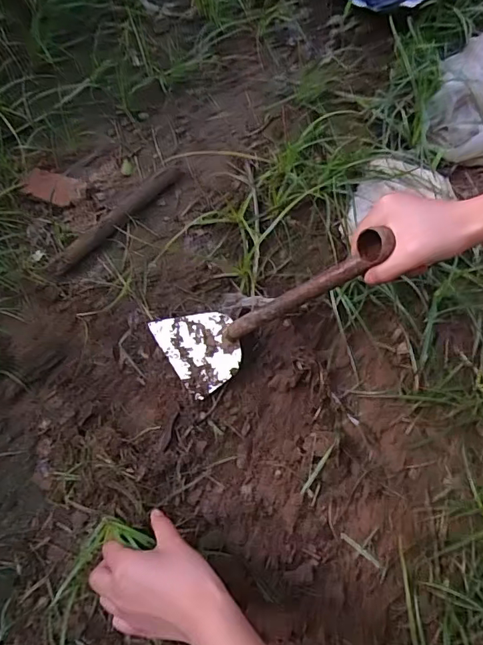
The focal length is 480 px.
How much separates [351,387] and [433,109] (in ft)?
1.299

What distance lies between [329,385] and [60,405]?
312 millimetres

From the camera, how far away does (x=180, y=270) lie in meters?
0.618

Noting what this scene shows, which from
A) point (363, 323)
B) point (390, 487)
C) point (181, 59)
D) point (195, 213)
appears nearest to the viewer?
point (390, 487)

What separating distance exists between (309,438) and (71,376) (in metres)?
0.284

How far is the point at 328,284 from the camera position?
1.469 feet

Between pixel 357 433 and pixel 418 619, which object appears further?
pixel 357 433

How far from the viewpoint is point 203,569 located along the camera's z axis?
14.68 inches

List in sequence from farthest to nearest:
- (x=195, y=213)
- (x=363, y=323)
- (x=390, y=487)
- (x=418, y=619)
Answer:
(x=195, y=213) → (x=363, y=323) → (x=390, y=487) → (x=418, y=619)

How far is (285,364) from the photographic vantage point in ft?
1.807

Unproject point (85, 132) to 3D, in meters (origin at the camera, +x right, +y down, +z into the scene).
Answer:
(-0.228, -0.276, 0.698)

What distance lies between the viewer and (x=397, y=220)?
0.401m

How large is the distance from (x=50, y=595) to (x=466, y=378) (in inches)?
19.22

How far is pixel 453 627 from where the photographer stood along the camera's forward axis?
420 mm

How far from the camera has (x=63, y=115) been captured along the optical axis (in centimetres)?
69.8

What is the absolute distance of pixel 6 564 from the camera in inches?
19.01

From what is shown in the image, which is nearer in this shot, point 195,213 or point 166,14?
point 195,213

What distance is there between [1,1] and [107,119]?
0.266 meters

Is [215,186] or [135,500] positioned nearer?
[135,500]

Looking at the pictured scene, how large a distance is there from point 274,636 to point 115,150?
62.8 cm

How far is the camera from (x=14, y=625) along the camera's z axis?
45.7cm

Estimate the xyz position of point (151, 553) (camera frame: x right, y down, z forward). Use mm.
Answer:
(-74, 188, 390)

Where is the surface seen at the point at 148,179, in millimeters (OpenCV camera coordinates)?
(-132, -201, 678)
